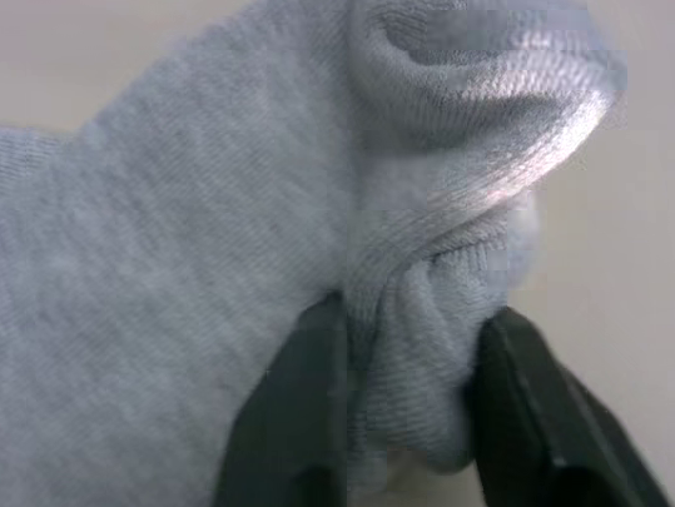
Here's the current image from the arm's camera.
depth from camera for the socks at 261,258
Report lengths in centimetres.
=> I'd say 9.6 cm.
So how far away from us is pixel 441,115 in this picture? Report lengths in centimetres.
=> About 7.7 cm from the camera.
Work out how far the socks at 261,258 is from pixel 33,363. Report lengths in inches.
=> Approximately 1.9 in.
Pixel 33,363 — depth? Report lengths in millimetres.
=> 96 mm, roughly.
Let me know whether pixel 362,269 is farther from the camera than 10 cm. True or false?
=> false
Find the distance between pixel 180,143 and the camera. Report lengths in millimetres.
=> It's 100 mm away.
